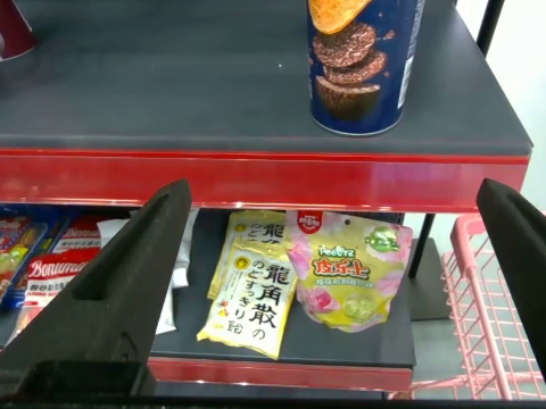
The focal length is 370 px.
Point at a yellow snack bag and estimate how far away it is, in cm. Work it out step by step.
Location: (250, 306)
Opposite edges: (238, 345), (263, 244)
Size in the image = sqrt((263 - 238)**2 + (345 - 244)**2) = 104 px
True size ~ 17.8 cm
Depth = focal length * true size / size in the image = 370 * 17.8 / 104 = 63.3 cm
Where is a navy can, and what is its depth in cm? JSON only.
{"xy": [362, 30], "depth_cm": 20.6}
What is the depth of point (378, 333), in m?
0.620
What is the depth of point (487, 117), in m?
0.277
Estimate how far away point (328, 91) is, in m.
0.239
